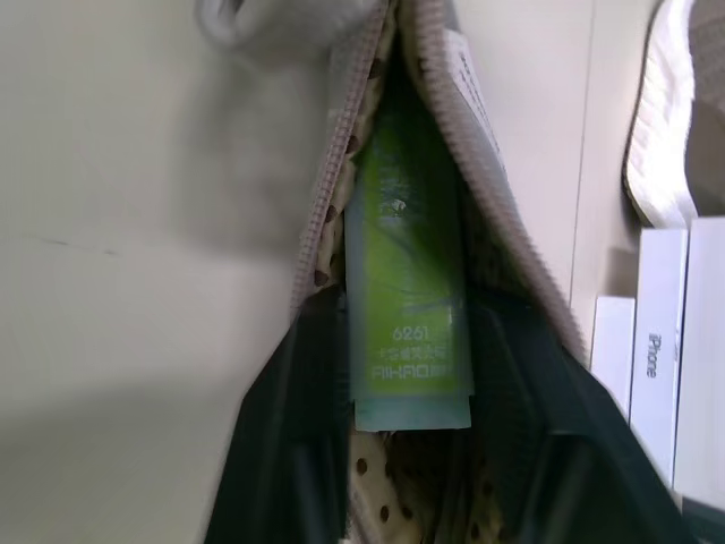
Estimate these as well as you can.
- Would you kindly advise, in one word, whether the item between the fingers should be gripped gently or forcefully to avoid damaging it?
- Gently
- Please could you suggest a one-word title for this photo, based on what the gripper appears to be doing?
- Grasping
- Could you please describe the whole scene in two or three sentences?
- Dark gripper fingers are on either side of a flat green item with a clear edge, inside an open zipped pouch with a spotted lining. The pouch rests on a pale surface. White boxes, one of them marked iPhone, are at the right, below part of a white-edged fabric item.
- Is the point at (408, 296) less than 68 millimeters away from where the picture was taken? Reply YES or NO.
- NO.
